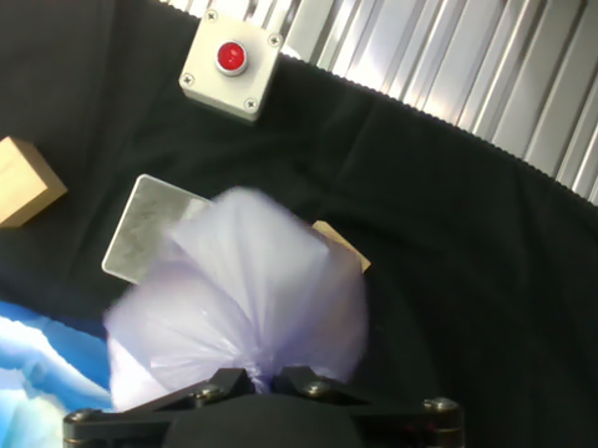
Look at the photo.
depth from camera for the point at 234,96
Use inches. 19.4 in
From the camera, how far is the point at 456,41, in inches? 23.3 in
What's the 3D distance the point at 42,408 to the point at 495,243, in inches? 19.2 in
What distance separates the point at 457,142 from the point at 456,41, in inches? 4.1 in
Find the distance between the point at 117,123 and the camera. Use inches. 22.1 in
